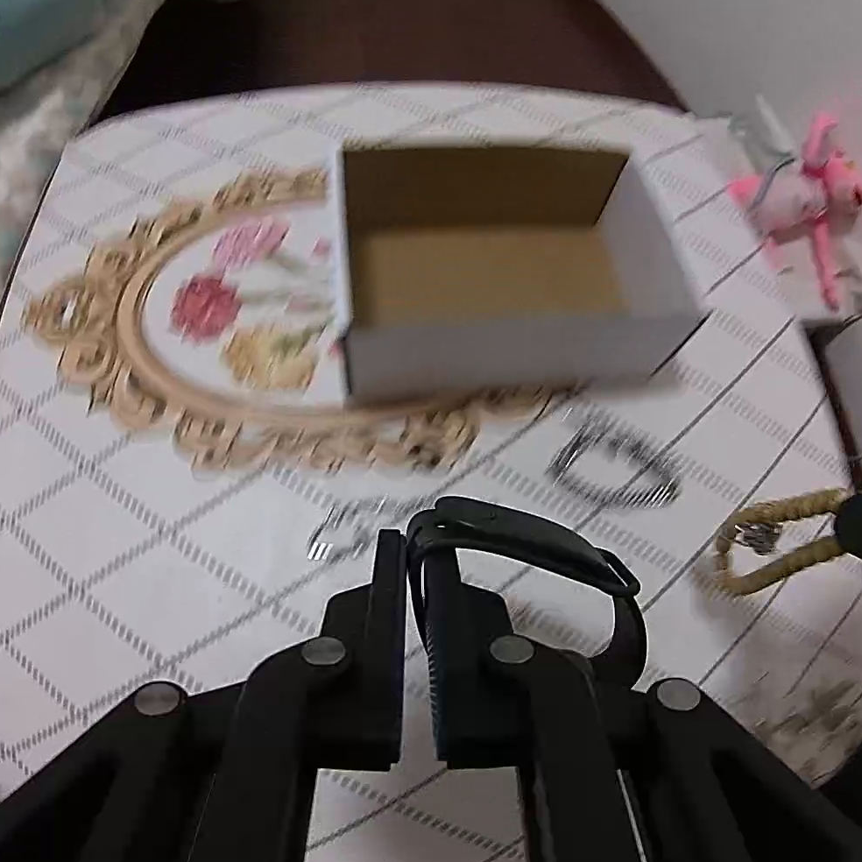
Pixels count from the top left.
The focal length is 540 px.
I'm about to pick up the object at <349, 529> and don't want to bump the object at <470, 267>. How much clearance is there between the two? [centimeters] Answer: 4.8
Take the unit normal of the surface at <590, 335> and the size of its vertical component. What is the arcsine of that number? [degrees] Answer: 0
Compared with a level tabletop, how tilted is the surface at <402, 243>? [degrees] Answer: 5
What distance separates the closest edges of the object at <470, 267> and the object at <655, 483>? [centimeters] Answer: 1.8
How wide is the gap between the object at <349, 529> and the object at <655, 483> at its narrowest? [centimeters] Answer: 6.1
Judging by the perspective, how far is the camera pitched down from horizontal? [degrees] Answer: 69
